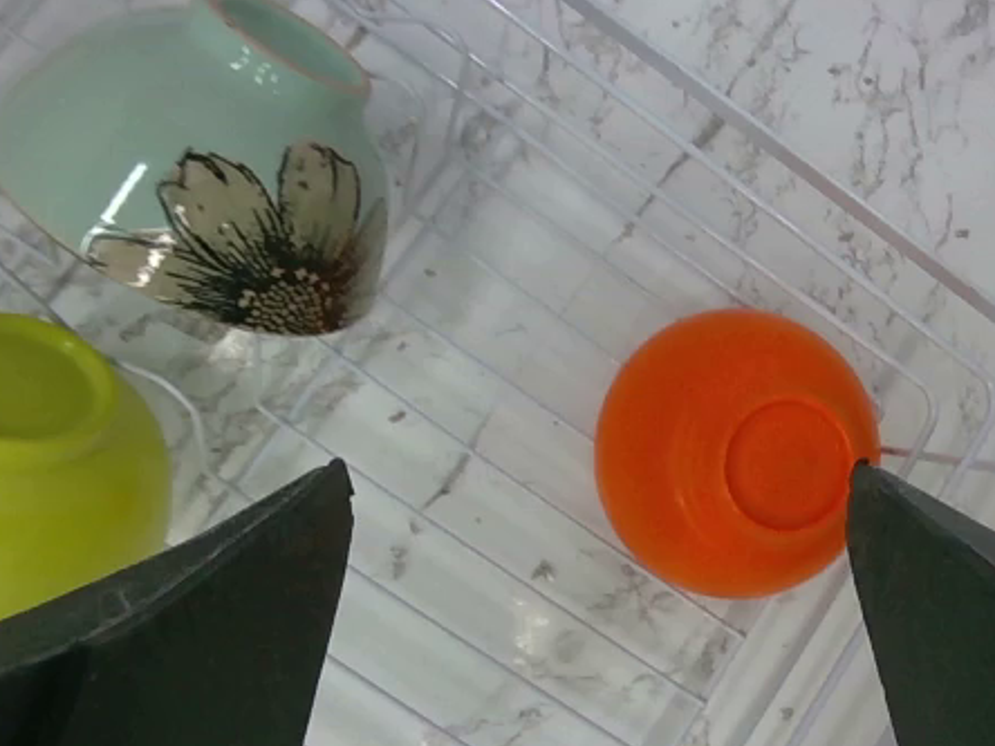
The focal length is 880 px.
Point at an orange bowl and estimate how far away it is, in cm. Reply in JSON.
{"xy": [738, 422], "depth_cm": 28.6}
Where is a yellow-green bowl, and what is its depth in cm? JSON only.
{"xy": [32, 458], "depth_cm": 22.2}
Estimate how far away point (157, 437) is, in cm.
27.7
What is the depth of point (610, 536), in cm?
35.8
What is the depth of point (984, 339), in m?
0.391
